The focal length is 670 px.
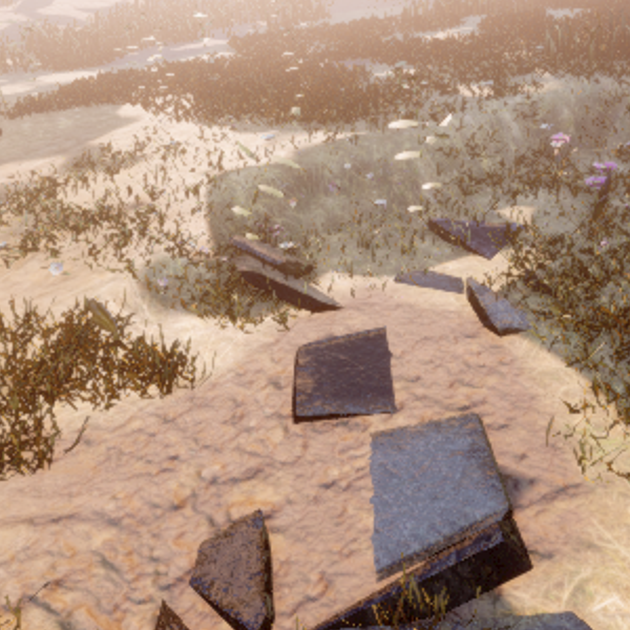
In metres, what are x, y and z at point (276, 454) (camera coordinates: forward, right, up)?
(6.61, -0.37, -1.34)

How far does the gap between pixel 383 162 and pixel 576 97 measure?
5.18 metres

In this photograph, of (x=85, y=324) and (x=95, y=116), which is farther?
(x=95, y=116)

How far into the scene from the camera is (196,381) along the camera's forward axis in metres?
7.92

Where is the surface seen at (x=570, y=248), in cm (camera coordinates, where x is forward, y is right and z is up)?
(954, 370, 98)

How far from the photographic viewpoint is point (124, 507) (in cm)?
612

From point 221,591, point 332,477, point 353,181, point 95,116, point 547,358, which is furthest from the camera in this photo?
point 95,116

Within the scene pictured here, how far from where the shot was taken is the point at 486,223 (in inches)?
416

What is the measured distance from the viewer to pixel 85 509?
6059 mm

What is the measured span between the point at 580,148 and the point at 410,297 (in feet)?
24.0

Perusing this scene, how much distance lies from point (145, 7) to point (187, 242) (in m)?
33.3

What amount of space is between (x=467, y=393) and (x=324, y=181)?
238 inches

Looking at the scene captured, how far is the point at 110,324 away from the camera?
6.54 metres

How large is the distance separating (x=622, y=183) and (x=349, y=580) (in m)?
9.39

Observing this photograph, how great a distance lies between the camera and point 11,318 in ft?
30.5

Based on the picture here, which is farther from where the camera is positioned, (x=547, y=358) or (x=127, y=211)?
(x=127, y=211)

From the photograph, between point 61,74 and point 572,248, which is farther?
point 61,74

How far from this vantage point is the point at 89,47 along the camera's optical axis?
31968 millimetres

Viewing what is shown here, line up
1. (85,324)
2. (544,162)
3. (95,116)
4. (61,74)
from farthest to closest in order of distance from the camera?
(61,74), (95,116), (544,162), (85,324)

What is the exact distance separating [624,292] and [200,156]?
8271mm

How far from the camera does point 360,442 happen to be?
6.60 m

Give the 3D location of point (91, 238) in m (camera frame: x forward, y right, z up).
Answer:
(10.33, -3.38, 1.19)

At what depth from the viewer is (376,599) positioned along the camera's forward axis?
4.89m
